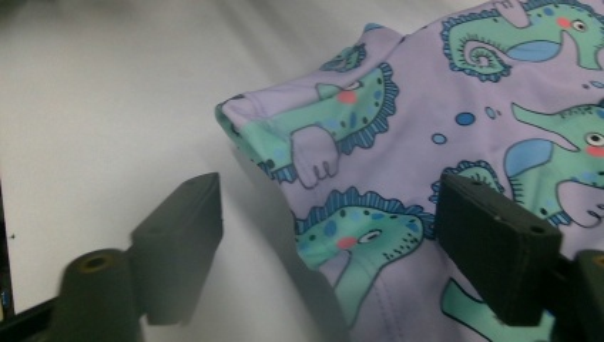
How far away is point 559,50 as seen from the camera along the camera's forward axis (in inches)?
6.91

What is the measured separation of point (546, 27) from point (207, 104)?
0.20 metres

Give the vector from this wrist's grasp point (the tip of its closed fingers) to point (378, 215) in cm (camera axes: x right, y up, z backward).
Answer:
(2.1, -0.9, -0.9)

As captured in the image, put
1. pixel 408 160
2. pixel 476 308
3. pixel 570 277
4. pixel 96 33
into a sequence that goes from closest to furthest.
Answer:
pixel 570 277 < pixel 476 308 < pixel 408 160 < pixel 96 33

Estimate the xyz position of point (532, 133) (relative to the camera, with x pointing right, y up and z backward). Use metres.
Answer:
(0.111, 0.018, -0.147)

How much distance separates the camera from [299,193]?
0.11 meters

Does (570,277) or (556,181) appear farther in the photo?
(556,181)

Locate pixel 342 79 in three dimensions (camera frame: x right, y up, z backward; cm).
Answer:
(1.8, 4.1, -13.7)

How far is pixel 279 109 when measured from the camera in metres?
0.12

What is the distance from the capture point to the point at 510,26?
0.584 ft

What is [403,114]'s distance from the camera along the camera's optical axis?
14.1 cm

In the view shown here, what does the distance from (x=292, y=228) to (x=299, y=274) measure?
0.02 meters

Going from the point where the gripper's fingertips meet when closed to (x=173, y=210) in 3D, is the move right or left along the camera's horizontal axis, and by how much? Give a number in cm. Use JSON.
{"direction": "left", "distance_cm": 4.0}

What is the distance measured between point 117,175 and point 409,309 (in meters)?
0.14

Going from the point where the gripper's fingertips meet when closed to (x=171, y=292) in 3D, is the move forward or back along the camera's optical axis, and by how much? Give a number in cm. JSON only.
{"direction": "back", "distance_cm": 4.6}

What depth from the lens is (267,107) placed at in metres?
0.12

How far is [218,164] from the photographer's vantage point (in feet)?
0.50

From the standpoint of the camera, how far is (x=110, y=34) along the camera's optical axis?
0.631ft

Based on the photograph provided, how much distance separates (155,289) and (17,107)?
169 millimetres

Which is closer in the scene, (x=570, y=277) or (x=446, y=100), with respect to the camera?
(x=570, y=277)

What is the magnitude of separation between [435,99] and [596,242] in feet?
0.27

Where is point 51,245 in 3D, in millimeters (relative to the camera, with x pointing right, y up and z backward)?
(-108, -32, -133)

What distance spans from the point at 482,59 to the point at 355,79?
0.08m

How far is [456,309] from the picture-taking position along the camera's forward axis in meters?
0.10

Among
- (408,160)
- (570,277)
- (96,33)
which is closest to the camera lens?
(570,277)

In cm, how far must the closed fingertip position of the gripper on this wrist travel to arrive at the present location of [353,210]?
1.6

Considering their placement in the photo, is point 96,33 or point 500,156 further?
point 96,33
